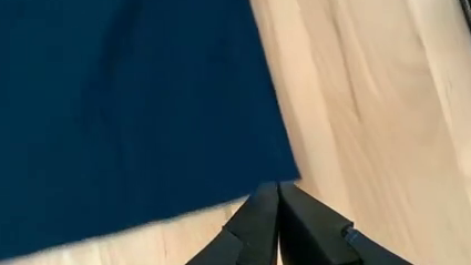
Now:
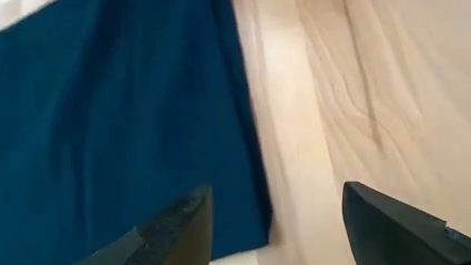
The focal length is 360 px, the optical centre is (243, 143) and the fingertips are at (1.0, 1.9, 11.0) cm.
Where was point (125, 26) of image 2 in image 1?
[151, 1]
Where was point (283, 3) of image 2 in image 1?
[290, 9]
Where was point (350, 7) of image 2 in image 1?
[338, 20]
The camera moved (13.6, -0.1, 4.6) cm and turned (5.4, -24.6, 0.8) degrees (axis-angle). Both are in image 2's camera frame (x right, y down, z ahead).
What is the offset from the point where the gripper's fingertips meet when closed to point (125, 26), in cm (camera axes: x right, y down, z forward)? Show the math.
Same point in image 1: (151, 1)
Lens distortion: small
Without the rotation = (151, 1) rotated by (-5.4, 24.6, -0.8) degrees = (307, 41)
Disparity in x = 307 - 125 = 182 px
Pixels from centre = 307 - 243 = 64 px
Depth = (focal length · move right - pixels from centre · move ahead) / disparity = (360 · 13.6 - 64 · 4.6) / 182 = (4896 - 294.4) / 182 = 4601.6 / 182 = 25.3 cm
Right of the camera = (x - centre x) · depth / focal length = (125 - 243) · 25.3 / 360 = -8.3 cm
Down from the camera = (y - centre y) · depth / focal length = (26 - 143) · 25.3 / 360 = -8.2 cm
Offset = (right, down, depth) - fingertips = (-8.3, -8.2, 25.3) - (1.0, 1.9, 11.0) = (-9.3, -10.1, 14.3) cm
Would the fingertips close on that exact spot? no
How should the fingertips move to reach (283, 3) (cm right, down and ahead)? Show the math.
Same point in image 1: (290, 9)
Lens distortion: small
Without the rotation = (290, 9) rotated by (-5.4, 24.6, -0.8) degrees = (461, 27)
Disparity in x = 461 - 283 = 178 px
Pixels from centre = 461 - 243 = 218 px
Depth = (focal length · move right - pixels from centre · move ahead) / disparity = (360 · 13.6 - 218 · 4.6) / 178 = (4896 - 1002.8) / 178 = 3893.2 / 178 = 21.9 cm
Right of the camera = (x - centre x) · depth / focal length = (283 - 243) · 21.9 / 360 = 2.4 cm
Down from the camera = (y - centre y) · depth / focal length = (3 - 143) · 21.9 / 360 = -8.5 cm
Offset = (right, down, depth) - fingertips = (2.4, -8.5, 21.9) - (1.0, 1.9, 11.0) = (1.4, -10.4, 10.9) cm
Would the fingertips close on that exact spot? no
